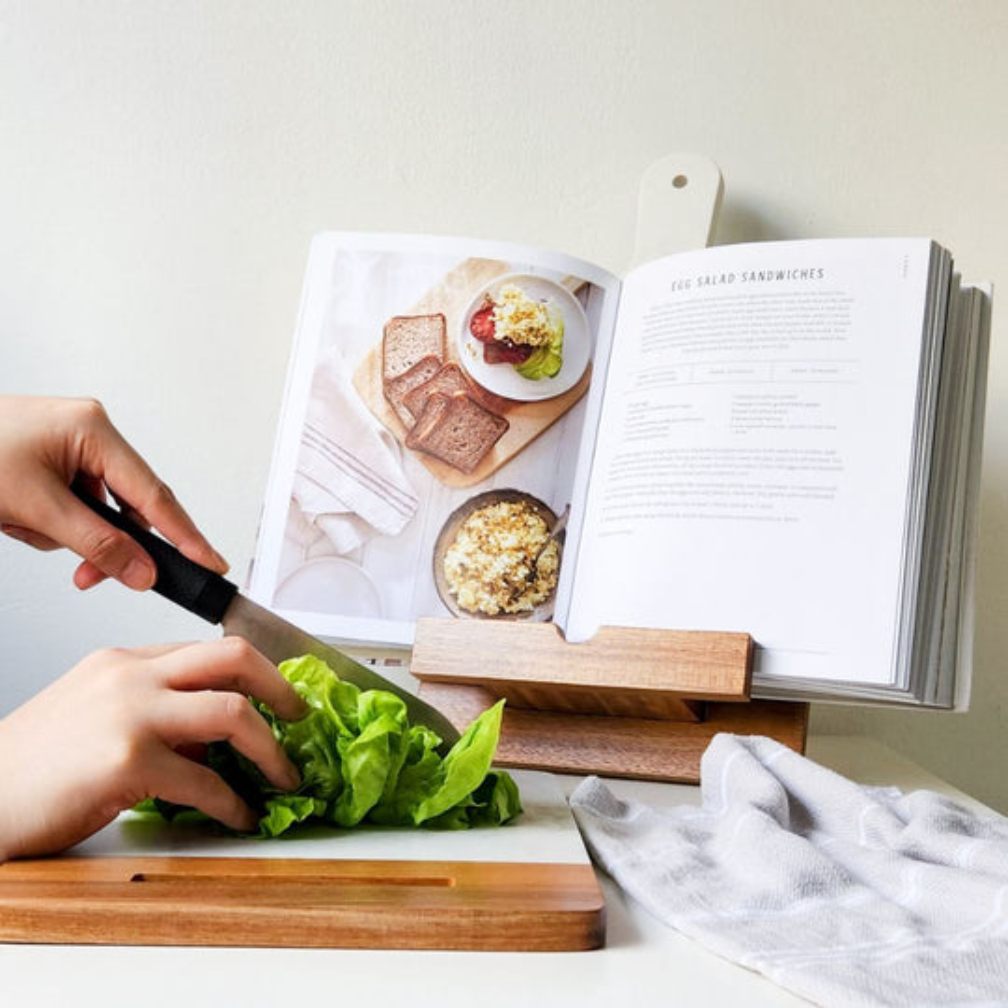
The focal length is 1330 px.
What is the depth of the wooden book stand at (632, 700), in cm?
90.4
